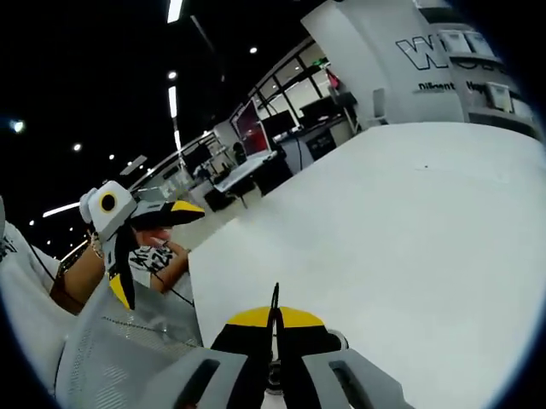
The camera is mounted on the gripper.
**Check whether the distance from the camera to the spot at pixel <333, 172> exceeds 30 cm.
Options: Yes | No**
Yes

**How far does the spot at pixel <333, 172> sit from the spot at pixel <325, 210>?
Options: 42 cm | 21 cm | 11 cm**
21 cm

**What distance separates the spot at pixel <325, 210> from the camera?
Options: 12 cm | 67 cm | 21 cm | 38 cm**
38 cm

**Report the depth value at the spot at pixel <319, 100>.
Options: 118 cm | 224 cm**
224 cm

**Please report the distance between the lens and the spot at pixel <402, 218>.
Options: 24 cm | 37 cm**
24 cm

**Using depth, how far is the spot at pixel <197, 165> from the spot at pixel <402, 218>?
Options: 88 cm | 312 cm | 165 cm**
312 cm

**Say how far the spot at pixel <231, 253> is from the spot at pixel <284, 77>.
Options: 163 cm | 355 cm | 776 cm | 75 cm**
355 cm

